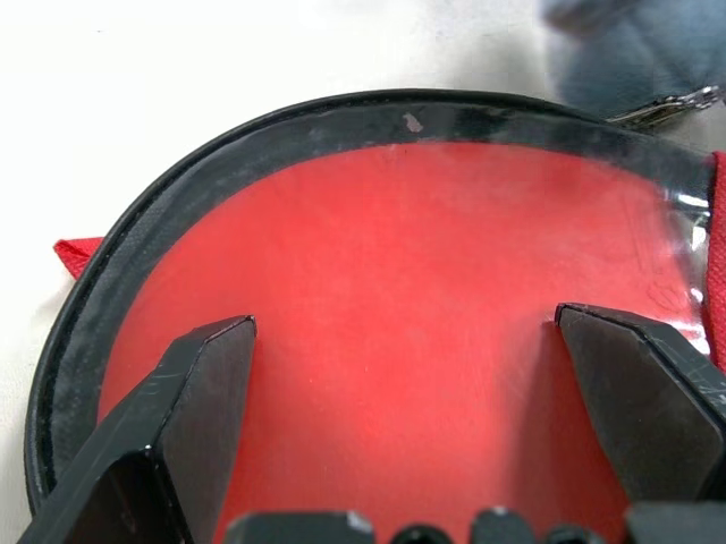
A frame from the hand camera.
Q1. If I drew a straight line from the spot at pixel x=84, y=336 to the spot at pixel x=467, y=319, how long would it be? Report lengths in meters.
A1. They're about 0.086 meters apart.

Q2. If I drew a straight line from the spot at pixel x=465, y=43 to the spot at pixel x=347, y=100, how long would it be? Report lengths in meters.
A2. They're about 0.070 meters apart.

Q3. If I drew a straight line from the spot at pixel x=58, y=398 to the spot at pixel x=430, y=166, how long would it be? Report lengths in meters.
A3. They're about 0.105 meters apart.

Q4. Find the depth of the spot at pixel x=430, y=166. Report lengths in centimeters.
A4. Around 12.7 centimeters.

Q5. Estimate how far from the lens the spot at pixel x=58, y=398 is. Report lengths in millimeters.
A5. Roughly 90 millimeters.

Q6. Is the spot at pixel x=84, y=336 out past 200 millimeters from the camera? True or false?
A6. false

